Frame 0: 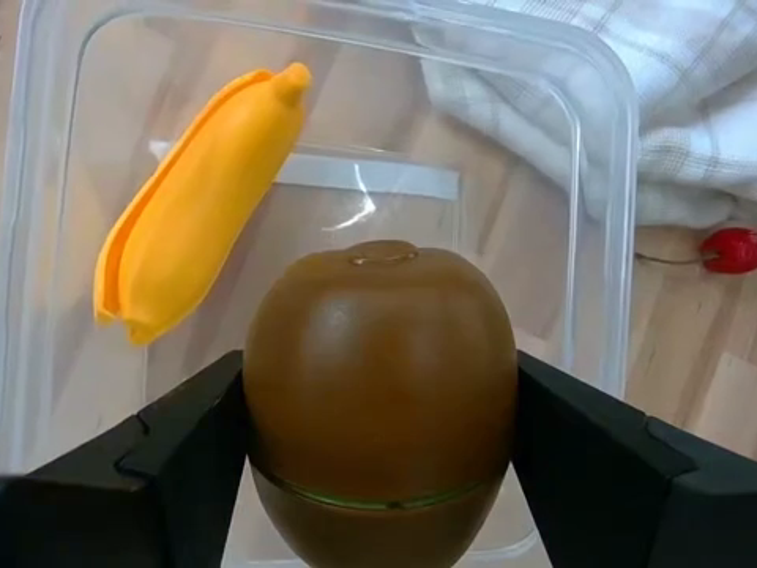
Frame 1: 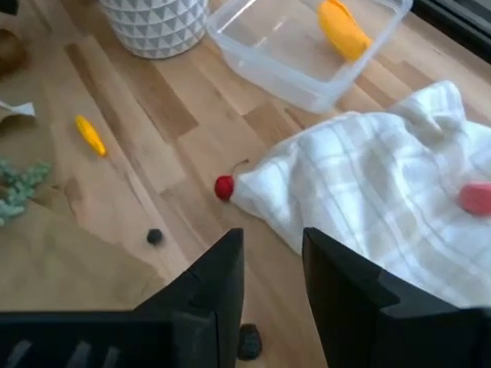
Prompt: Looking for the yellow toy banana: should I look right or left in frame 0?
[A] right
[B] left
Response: [B]

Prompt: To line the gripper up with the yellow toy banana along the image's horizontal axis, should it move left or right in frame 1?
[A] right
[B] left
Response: [A]

